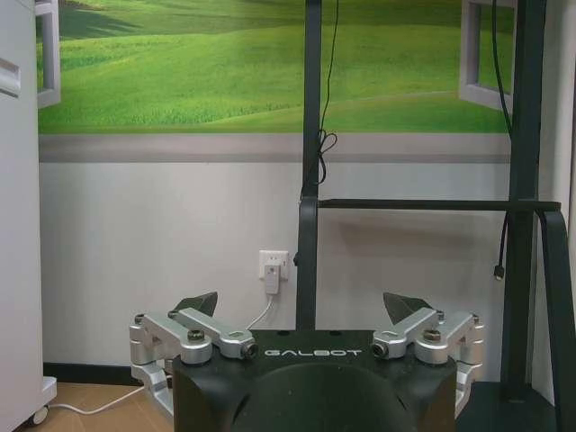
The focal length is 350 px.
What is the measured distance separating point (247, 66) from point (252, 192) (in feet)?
1.186

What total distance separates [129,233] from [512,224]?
41.32 inches

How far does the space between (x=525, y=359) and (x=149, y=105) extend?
1.214 metres

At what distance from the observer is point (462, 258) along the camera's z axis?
3.286ft

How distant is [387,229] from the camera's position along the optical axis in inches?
39.76

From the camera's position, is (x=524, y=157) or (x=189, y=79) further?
(x=189, y=79)

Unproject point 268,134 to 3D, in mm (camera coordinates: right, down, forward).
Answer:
(-41, -241, 1016)

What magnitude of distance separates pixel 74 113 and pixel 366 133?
2.849 ft

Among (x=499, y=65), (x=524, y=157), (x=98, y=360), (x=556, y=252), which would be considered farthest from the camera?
(x=98, y=360)

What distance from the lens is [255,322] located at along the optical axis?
1045 mm

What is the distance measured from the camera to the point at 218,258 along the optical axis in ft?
3.439

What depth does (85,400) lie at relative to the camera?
1.002m

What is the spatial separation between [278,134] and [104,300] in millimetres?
732

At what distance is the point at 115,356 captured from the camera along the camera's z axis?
1.090 meters

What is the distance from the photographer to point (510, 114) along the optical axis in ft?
3.052

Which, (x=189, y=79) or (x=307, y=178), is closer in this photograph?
(x=307, y=178)

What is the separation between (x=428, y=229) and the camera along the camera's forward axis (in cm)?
100.3

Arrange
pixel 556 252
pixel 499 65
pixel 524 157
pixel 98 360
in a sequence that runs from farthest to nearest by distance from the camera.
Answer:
pixel 98 360
pixel 499 65
pixel 524 157
pixel 556 252

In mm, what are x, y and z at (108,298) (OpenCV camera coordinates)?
(-537, 248, 1081)

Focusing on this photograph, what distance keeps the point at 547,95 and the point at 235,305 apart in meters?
1.009

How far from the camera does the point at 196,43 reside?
101.5 cm

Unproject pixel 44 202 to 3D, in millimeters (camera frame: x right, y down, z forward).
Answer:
(-731, -46, 1075)
